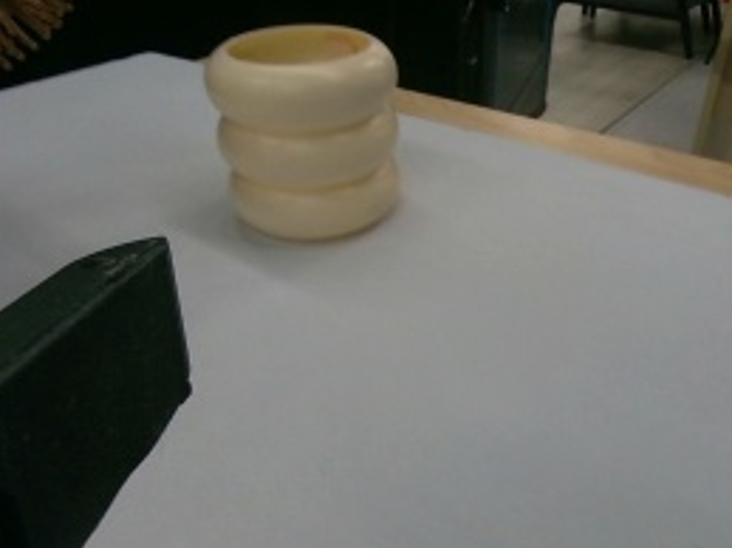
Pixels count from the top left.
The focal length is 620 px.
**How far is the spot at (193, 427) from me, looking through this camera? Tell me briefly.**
Estimated at 0.251 m.

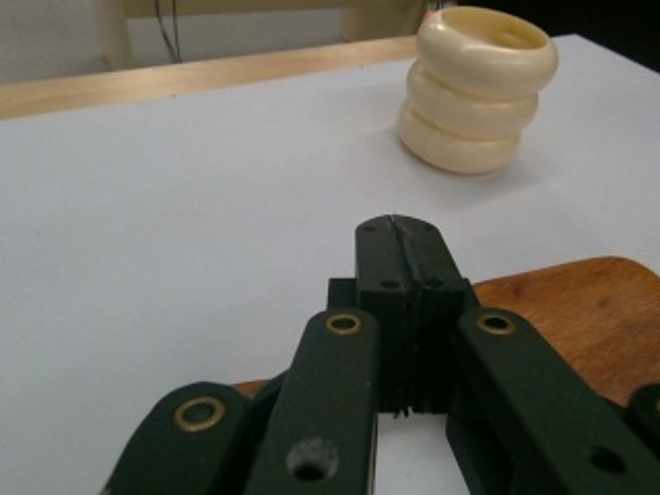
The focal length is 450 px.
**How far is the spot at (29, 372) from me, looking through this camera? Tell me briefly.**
Estimated at 0.207 m.

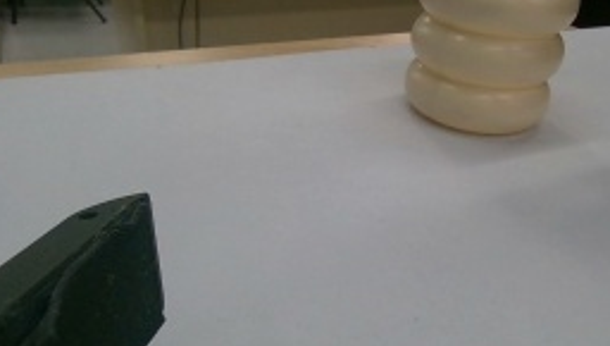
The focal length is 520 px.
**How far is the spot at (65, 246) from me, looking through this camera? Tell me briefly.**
Estimated at 0.074 m.

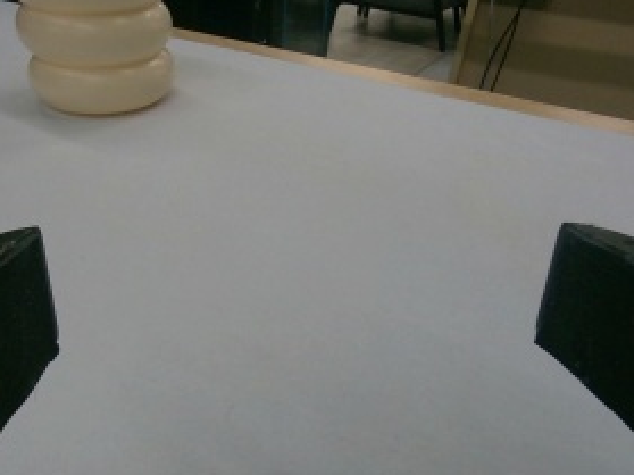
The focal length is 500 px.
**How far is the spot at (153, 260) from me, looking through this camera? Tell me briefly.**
Estimated at 0.211 m.

